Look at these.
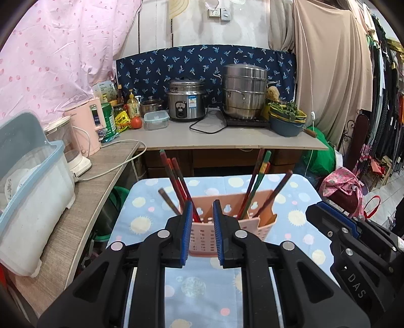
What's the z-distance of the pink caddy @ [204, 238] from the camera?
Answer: about 0.269 metres
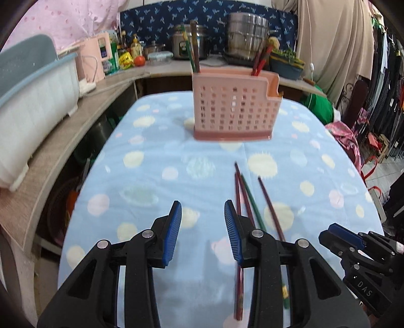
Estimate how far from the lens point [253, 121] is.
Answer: about 0.303 metres
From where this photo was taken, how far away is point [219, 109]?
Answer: about 0.282 metres
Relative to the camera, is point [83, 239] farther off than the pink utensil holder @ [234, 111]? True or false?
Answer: false
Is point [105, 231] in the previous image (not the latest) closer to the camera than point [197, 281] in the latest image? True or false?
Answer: false
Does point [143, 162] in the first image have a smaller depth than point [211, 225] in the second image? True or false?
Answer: false
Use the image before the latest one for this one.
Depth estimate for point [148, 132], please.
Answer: about 0.835 metres
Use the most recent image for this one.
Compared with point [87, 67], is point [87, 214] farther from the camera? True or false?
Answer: false
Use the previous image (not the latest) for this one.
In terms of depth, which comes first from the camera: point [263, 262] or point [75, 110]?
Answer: point [263, 262]
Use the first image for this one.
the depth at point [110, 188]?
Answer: about 0.436 metres
